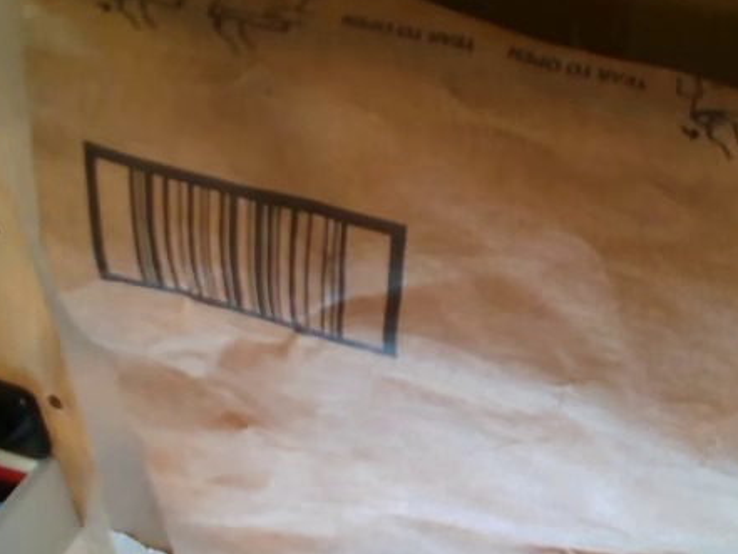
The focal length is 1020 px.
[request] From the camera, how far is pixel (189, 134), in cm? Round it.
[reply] 21 centimetres
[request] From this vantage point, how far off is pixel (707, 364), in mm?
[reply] 197 millimetres
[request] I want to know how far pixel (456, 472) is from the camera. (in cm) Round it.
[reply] 26 centimetres
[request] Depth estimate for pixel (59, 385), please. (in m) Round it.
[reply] 0.47 metres
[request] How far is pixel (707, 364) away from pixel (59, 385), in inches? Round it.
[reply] 13 inches
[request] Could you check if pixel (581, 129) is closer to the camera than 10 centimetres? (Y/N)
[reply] N
